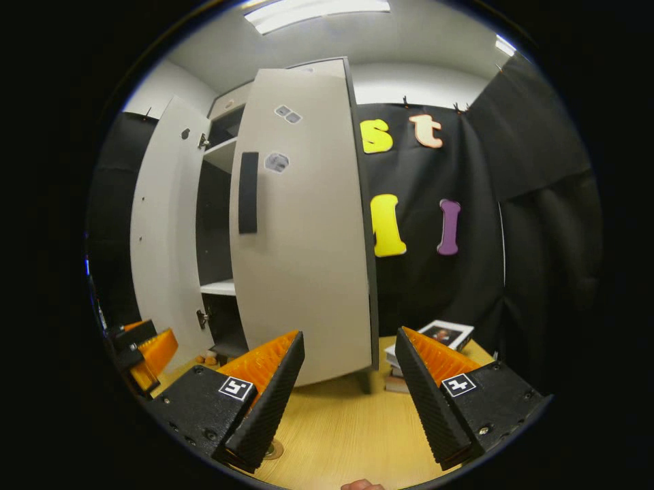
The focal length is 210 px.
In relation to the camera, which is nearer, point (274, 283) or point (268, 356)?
point (268, 356)

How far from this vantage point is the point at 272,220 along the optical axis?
0.30 metres

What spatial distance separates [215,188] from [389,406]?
0.86 meters

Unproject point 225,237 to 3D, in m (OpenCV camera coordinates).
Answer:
(-0.356, -0.035, 0.654)

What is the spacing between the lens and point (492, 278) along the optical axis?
0.74 meters

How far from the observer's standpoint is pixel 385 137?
814mm

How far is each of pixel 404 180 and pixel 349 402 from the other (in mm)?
917

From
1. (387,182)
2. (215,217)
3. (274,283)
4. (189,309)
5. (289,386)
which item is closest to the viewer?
(289,386)

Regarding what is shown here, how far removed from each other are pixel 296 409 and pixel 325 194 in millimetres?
511

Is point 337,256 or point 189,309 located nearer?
point 337,256

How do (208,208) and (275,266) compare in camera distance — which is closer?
(275,266)

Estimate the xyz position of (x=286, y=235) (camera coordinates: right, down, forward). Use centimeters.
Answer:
(-6.1, -1.7, 30.5)

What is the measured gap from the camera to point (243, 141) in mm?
278

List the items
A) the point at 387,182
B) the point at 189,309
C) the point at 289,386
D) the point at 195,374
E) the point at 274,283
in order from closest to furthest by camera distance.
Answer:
1. the point at 195,374
2. the point at 289,386
3. the point at 274,283
4. the point at 189,309
5. the point at 387,182

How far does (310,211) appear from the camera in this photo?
318mm

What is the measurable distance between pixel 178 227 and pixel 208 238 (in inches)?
5.53

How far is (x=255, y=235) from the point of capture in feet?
0.95

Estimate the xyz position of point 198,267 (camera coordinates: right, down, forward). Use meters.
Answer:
(-0.381, 0.063, 0.512)

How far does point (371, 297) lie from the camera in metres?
0.34

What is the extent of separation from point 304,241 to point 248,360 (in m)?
0.23

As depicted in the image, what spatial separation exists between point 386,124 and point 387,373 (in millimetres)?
1150

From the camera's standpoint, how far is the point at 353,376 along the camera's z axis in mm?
433

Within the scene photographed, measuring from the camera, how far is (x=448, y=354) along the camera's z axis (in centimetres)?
8.7
